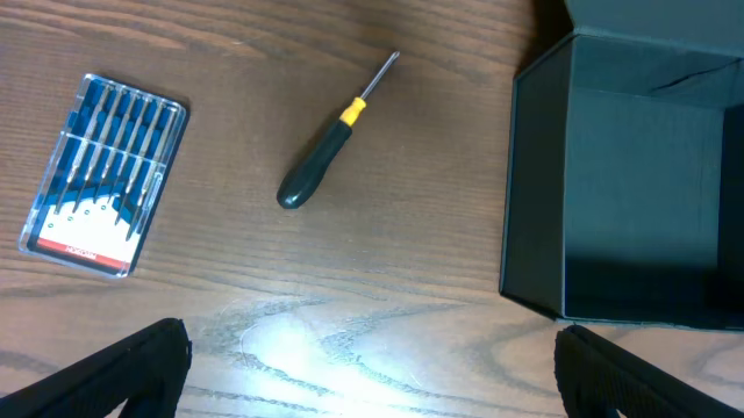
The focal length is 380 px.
Prompt: In the direction the gripper is pointing, how far off is the yellow-collared screwdriver at pixel column 303, row 178?
A. 334 mm B. 604 mm C. 185 mm
Response: C

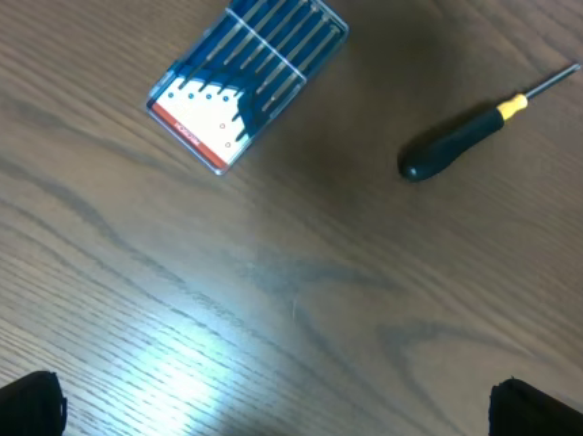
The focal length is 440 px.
Prompt: In the direction the gripper is pointing, how far off is the yellow-collared screwdriver?
A. 146 mm B. 213 mm C. 100 mm
Response: B

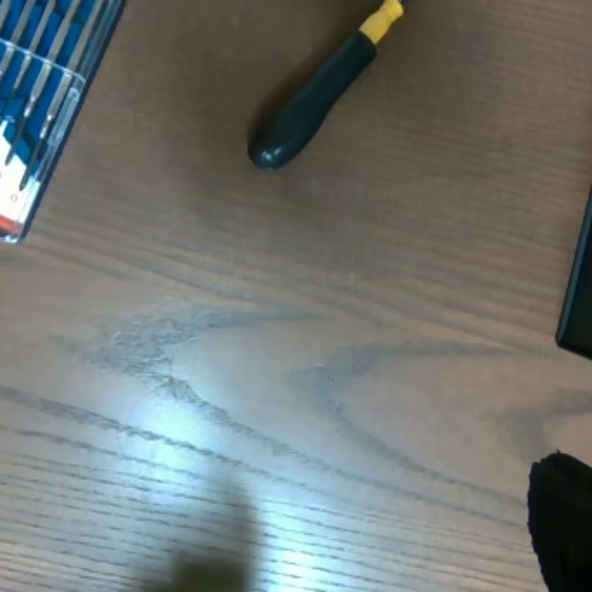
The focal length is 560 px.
Prompt: In the direction the gripper is pointing, how far off is the yellow-collared screwdriver at pixel column 288, row 130?
A. 271 mm B. 192 mm
Response: B

